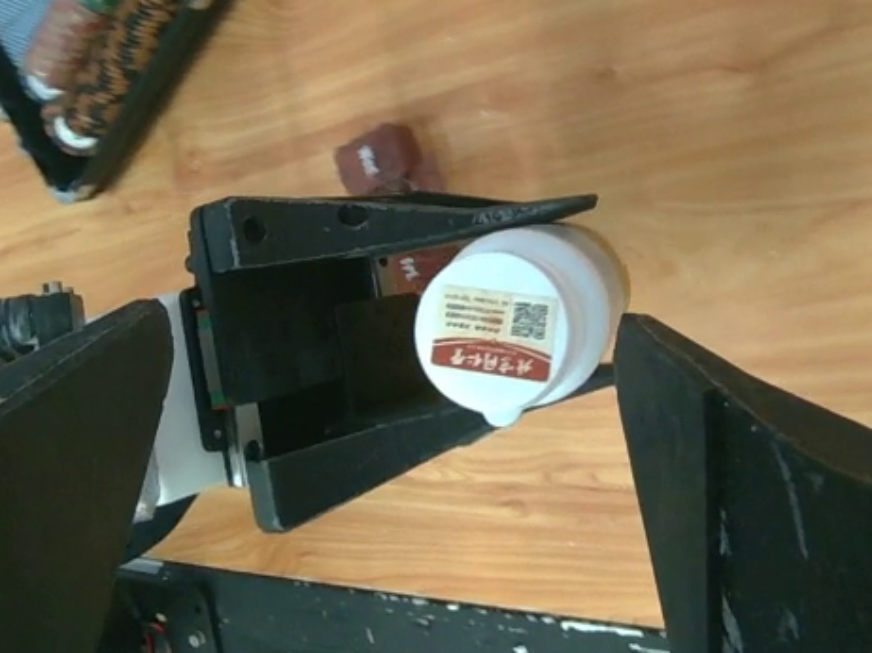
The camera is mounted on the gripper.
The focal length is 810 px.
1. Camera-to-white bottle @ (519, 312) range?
19.5 centimetres.
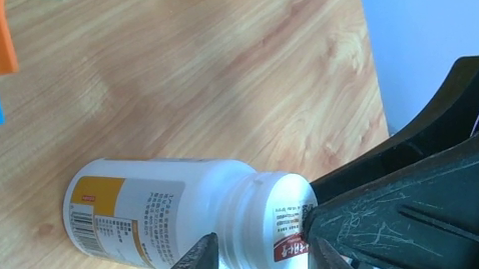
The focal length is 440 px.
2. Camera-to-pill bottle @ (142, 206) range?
16.7 centimetres.
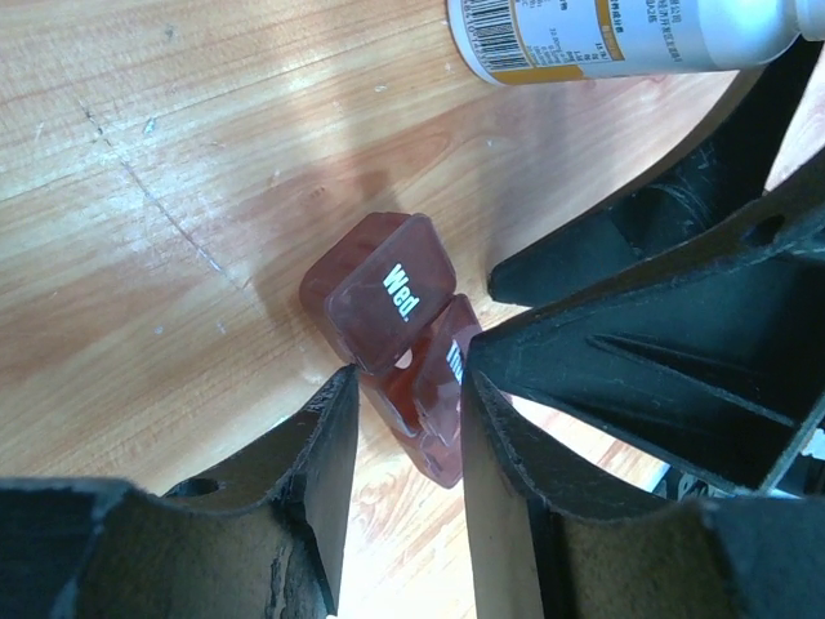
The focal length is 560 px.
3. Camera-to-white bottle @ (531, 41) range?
15.3 centimetres.
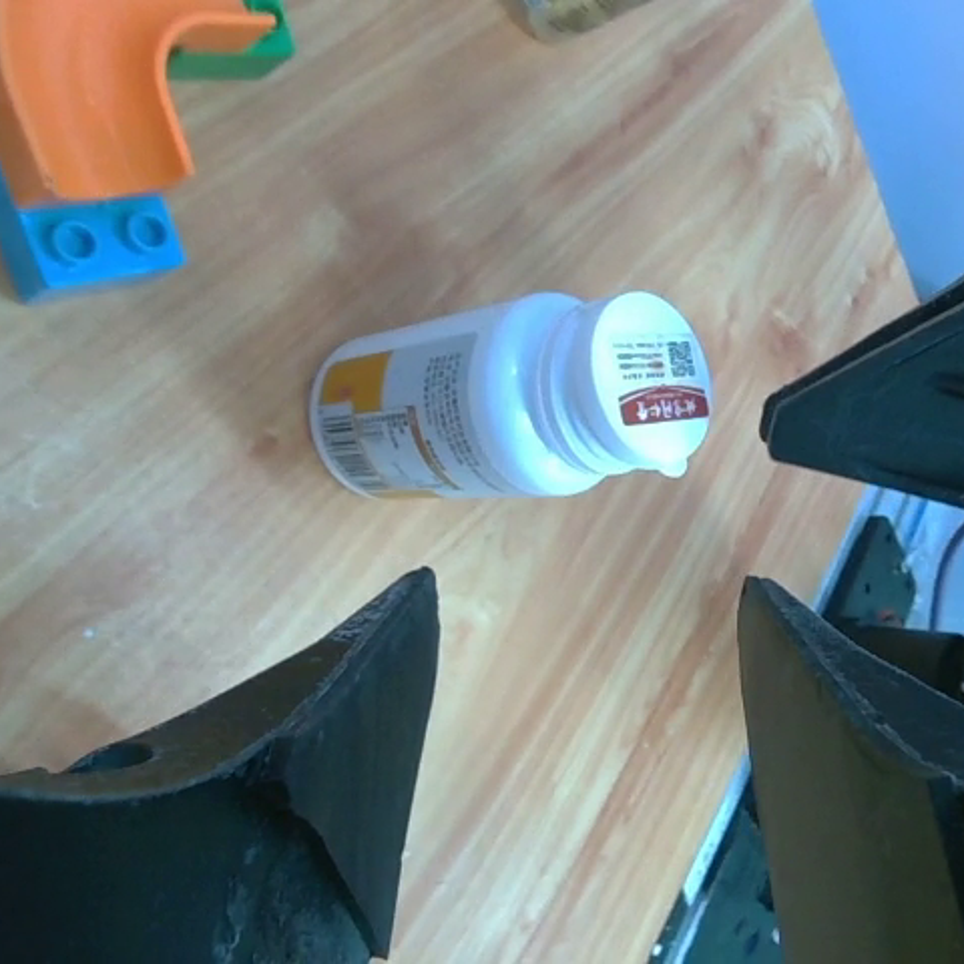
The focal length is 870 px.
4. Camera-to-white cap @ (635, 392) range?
18.8 centimetres.
